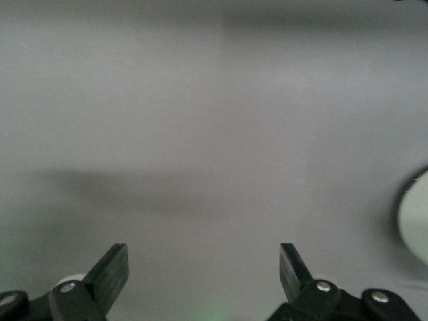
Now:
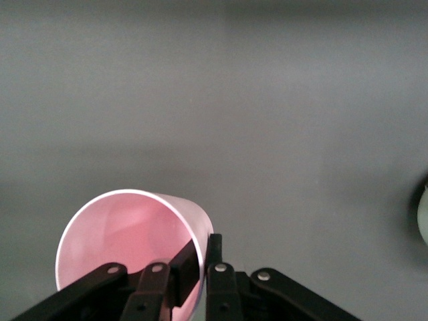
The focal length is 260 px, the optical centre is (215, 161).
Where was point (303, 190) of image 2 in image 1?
[290, 188]
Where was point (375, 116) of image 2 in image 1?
[358, 121]
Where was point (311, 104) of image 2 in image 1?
[298, 107]
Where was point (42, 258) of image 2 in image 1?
[43, 239]
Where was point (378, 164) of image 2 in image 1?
[361, 167]
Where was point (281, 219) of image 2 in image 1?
[267, 215]
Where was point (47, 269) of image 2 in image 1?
[46, 250]
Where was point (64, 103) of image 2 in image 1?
[76, 95]
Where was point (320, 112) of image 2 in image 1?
[306, 114]
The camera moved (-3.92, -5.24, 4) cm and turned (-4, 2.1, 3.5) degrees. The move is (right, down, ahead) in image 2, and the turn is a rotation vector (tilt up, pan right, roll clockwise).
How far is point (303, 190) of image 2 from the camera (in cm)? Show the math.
Match in image 1: (290, 188)
Lens distortion: small
Without the rotation = (290, 188) rotated by (4, -2.1, -3.5) degrees = (280, 165)
Shift in y = 165 - 190 = -25 px
Pixels from centre = 165 - 161 = 4 px
Depth = (focal length * move down - pixels from centre * move ahead) / shift = (260 * (-5.24) - 4 * 4) / (-25) = (-1362.4 - 16) / (-25) = -1378.4 / (-25) = 55.1 cm
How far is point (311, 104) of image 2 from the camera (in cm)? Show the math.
Match in image 1: (298, 107)
Lens distortion: small
Without the rotation = (298, 107) rotated by (4, -2.1, -3.5) degrees = (285, 84)
Shift in x = 285 - 311 = -26 px
Pixels from centre = 285 - 215 = 70 px
Depth = (focal length * move right - pixels from centre * move ahead) / shift = (260 * (-3.92) - 70 * 4) / (-26) = (-1019.2 - 280) / (-26) = -1299.2 / (-26) = 50.0 cm
